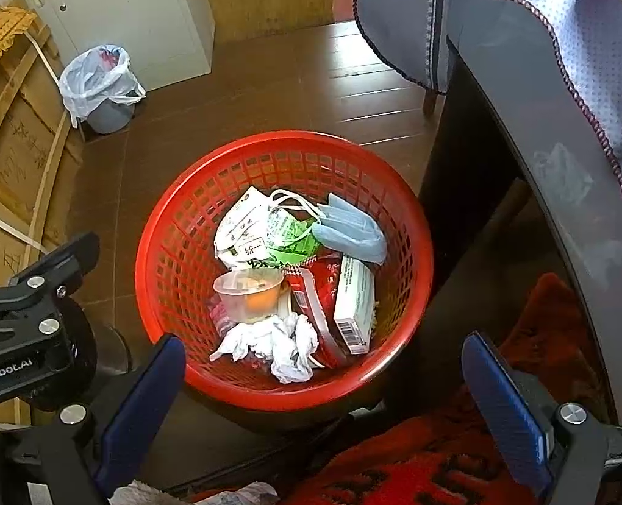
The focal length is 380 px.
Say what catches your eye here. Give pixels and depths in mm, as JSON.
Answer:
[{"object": "small box", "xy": [355, 298], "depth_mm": 275}, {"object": "blue face mask", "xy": [352, 225], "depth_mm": 297}, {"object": "red plastic basket", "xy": [178, 240], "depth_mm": 287}]

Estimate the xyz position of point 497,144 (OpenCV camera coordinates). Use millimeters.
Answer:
(150, -86, 266)

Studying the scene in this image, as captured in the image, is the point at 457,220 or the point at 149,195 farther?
the point at 149,195

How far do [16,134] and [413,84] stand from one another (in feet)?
3.94

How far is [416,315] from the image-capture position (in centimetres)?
21.9

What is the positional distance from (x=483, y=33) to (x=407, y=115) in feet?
3.10

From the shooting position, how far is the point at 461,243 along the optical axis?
430 mm

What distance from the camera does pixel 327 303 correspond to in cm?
28.6

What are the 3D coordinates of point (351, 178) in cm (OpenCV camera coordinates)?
(3.2, -6.0, 29.7)

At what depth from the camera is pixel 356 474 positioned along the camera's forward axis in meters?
0.25

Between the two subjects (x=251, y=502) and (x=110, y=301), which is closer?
(x=251, y=502)

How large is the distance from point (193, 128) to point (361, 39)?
0.71m

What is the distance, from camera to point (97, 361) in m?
0.69

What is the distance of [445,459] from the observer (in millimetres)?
236

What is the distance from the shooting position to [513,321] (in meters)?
0.75

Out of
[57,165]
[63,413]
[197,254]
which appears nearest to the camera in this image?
[63,413]

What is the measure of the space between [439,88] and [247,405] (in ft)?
0.92

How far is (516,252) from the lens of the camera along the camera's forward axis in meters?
0.81
